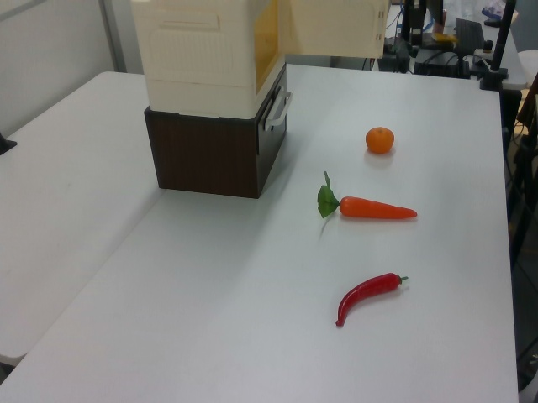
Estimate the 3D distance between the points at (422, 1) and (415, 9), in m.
0.031
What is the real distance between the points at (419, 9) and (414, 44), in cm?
9.9
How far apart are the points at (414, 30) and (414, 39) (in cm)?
1.9
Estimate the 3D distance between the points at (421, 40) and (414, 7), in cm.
9.8
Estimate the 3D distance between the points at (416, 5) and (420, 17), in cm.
2.8
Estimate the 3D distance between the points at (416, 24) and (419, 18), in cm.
2.3
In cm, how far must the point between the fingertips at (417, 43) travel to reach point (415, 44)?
0.8
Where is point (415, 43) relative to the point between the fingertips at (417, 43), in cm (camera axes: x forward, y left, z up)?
-0.6, 0.5, -0.2
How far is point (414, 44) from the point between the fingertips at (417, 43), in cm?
0.9
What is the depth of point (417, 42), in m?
1.088
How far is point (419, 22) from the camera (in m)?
1.048
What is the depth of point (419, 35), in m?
1.078
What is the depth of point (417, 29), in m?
1.073
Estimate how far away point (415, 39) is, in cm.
108.6
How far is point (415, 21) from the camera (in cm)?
105.1
